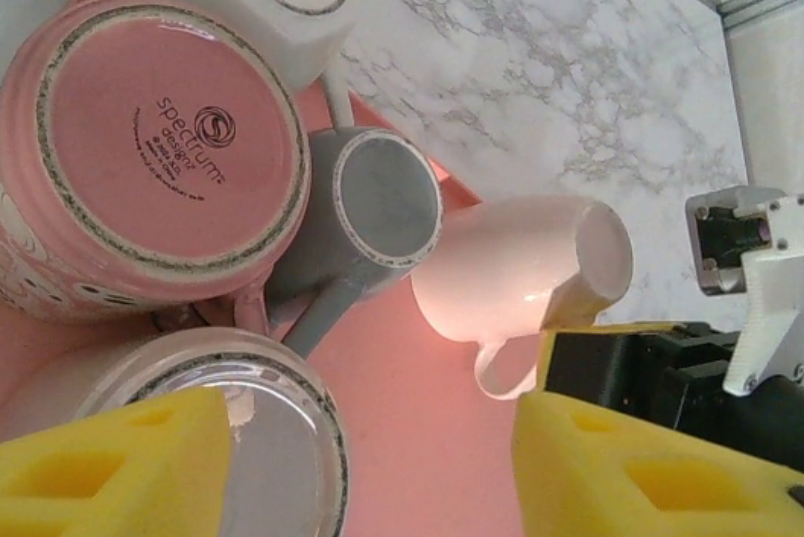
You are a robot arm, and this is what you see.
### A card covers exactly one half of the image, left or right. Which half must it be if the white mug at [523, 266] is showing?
left

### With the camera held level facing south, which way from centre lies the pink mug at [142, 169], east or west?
east

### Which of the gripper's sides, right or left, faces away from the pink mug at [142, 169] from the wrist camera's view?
right

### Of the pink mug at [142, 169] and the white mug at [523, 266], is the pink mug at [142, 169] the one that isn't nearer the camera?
no

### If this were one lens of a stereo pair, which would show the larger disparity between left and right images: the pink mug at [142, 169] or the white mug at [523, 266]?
the pink mug

